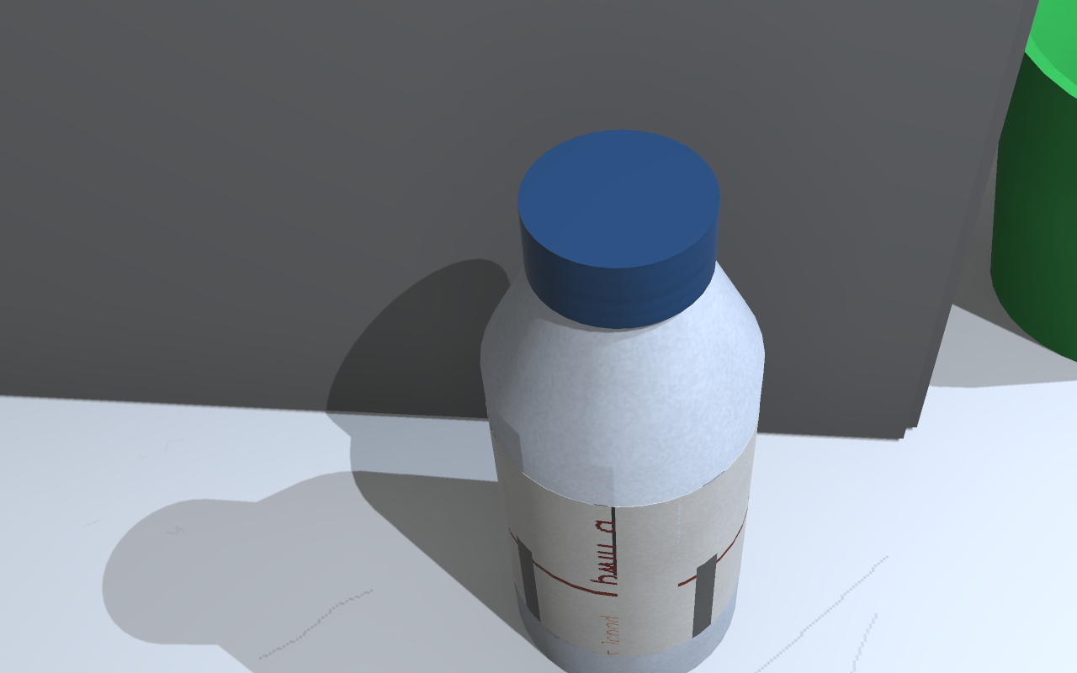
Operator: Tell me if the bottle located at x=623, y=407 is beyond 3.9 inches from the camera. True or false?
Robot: true
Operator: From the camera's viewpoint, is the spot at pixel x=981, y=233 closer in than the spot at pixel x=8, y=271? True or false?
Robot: false
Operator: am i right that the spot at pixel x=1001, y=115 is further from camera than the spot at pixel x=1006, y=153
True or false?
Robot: false
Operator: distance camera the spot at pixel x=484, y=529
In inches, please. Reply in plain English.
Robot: Around 11.1 inches.
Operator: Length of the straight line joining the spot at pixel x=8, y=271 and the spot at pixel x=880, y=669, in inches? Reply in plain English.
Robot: It's about 8.2 inches.
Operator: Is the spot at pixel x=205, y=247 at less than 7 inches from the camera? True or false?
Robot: false
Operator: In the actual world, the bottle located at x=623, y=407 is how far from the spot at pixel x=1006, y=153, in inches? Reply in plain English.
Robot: Straight line: 5.6 inches.
